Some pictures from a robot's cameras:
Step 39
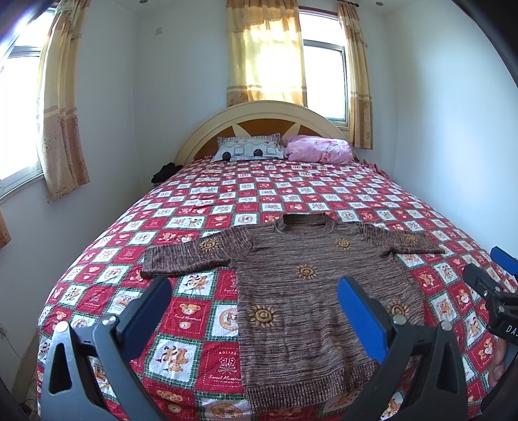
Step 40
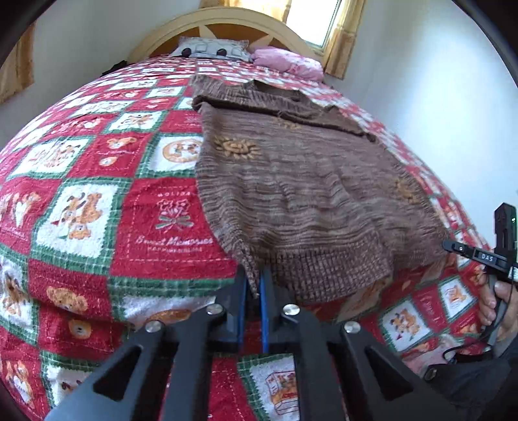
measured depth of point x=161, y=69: 61 cm
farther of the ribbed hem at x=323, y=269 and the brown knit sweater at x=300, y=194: The brown knit sweater
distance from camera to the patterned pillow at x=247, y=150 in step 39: 162 cm
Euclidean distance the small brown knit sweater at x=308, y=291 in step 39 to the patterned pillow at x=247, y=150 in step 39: 145 cm
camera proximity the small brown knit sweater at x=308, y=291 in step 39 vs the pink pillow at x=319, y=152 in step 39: The small brown knit sweater
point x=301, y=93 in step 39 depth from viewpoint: 164 cm
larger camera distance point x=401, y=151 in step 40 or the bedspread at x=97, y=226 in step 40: Point x=401, y=151 in step 40
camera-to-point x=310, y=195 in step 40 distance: 19 cm
